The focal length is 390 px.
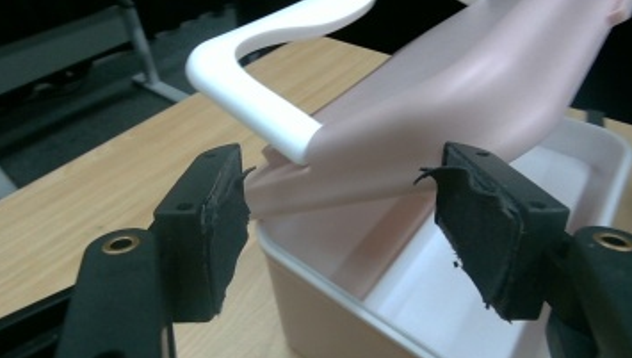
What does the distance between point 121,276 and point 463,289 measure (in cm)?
19.0

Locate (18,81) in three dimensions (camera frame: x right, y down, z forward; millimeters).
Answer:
(-1107, -365, 1429)

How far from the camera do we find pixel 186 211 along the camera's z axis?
0.075 meters

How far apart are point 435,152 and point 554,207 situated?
0.142 feet

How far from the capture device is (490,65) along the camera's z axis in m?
0.118

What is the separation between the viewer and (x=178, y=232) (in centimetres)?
7.5

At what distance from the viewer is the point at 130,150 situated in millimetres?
480

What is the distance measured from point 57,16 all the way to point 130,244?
2.168 metres

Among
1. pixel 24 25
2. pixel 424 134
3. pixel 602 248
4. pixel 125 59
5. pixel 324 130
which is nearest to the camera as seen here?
pixel 602 248

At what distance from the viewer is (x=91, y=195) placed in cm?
42.3

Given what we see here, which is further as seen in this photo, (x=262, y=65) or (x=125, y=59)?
(x=125, y=59)

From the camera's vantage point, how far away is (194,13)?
7.898 feet

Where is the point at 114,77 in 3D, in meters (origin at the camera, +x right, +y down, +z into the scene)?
(-1.028, -0.519, 1.968)

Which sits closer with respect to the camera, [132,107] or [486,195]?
[486,195]

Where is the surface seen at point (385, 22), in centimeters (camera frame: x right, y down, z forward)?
(20.1, -45.3, 112.0)

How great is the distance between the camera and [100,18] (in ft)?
5.143

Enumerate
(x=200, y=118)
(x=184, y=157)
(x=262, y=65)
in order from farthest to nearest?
(x=262, y=65), (x=200, y=118), (x=184, y=157)

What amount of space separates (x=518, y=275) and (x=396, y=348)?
112 mm

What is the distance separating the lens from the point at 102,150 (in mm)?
482

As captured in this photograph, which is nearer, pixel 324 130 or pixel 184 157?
pixel 324 130

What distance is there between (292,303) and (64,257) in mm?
259

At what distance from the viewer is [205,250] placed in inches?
3.04

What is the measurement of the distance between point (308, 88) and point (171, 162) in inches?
9.10
